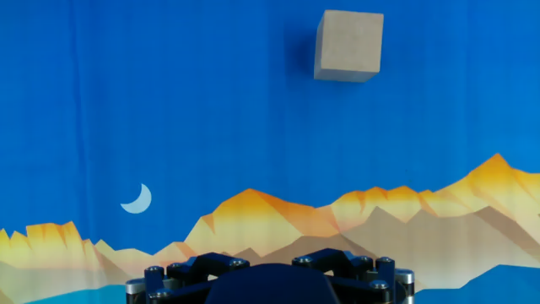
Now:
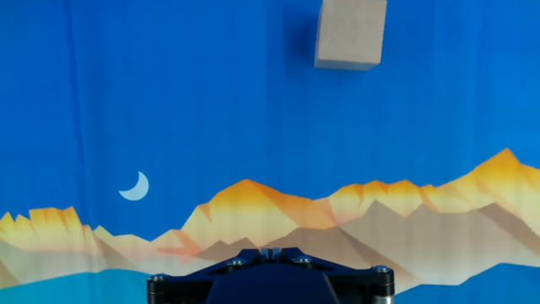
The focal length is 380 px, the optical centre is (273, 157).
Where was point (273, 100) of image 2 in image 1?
[275, 111]
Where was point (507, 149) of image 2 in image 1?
[498, 155]
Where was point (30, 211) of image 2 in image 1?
[27, 227]
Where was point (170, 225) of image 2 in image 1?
[172, 238]
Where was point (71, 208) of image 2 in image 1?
[70, 223]
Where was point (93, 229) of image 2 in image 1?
[94, 243]
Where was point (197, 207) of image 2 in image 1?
[201, 218]
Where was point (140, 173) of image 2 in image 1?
[143, 186]
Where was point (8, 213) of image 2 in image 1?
[3, 230]
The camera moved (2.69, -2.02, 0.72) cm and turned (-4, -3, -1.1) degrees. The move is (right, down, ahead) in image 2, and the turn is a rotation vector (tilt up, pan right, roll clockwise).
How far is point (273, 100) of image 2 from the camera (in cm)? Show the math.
In image 1: (275, 111)
Lens distortion: small
Without the rotation = (275, 111) rotated by (4, 3, 1.1) degrees = (296, 84)
Shift in x = 296 − 273 = 23 px
Pixels from centre = 296 − 273 = 23 px
Depth = (focal length × move right − pixels from centre × move ahead) / shift = (380 × 2.69 − 23 × 0.72) / 23 = (1022.2 − 16.56) / 23 = 1005.64 / 23 = 43.7 cm
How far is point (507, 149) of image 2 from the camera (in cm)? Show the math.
In image 1: (498, 155)
Lens distortion: small
Without the rotation = (498, 155) rotated by (4, 3, 1.1) degrees = (527, 133)
Shift in x = 527 − 507 = 20 px
Pixels from centre = 527 − 273 = 254 px
Depth = (focal length × move right − pixels from centre × move ahead) / shift = (380 × 2.69 − 254 × 0.72) / 20 = (1022.2 − 182.88) / 20 = 839.32 / 20 = 42.0 cm
